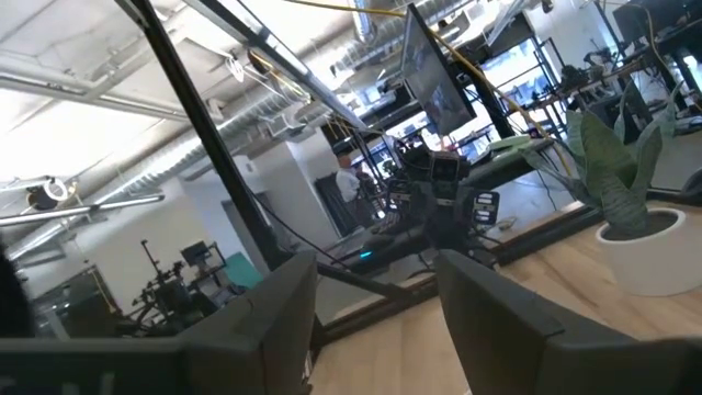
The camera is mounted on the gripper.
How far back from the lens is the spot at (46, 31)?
The depth is 247.5 centimeters.

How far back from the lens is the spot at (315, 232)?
The depth is 521.4 centimeters.

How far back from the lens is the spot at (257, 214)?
The depth is 76.9 centimeters.

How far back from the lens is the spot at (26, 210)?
The depth is 382.1 centimeters.

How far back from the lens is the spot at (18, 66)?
The depth is 250.2 centimeters.

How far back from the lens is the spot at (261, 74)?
The depth is 427.2 centimeters.

